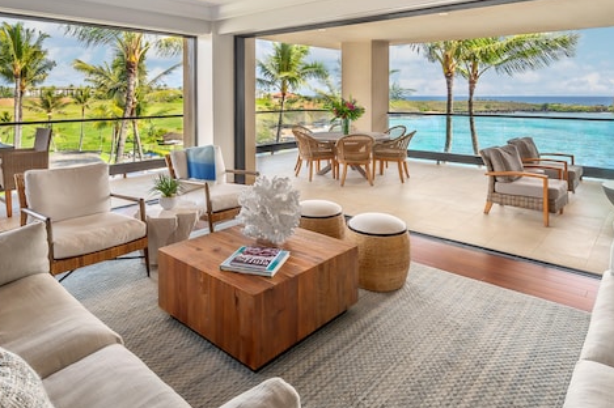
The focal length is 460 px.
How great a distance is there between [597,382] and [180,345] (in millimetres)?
1946

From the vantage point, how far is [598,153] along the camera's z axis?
7014mm

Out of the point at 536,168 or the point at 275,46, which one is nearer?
the point at 536,168

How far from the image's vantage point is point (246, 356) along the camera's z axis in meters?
2.32

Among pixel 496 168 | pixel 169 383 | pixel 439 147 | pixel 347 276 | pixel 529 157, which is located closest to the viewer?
pixel 169 383

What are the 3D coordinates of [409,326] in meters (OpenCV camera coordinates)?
(0.60, 0.72, 2.77)

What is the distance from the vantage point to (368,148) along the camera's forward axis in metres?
6.92

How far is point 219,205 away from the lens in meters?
4.18

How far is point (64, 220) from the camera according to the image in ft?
11.1

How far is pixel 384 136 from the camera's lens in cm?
747

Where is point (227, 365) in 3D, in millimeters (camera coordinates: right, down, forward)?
(-409, 824, 2378)

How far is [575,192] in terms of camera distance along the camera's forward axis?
6.38 metres

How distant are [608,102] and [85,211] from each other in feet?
31.7

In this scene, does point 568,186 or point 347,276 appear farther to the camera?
point 568,186

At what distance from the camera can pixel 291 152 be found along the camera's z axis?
10534 mm

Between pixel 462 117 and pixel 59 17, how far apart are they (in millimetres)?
6965

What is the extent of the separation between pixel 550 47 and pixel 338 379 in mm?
9598

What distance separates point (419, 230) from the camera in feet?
15.6

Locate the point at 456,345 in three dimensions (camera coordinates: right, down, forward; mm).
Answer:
(811, 772, 2570)

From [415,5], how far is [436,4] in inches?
7.3

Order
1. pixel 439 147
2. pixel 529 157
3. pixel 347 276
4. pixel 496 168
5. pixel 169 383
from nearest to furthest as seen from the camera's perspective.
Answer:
pixel 169 383 < pixel 347 276 < pixel 496 168 < pixel 529 157 < pixel 439 147

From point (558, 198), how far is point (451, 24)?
3305mm
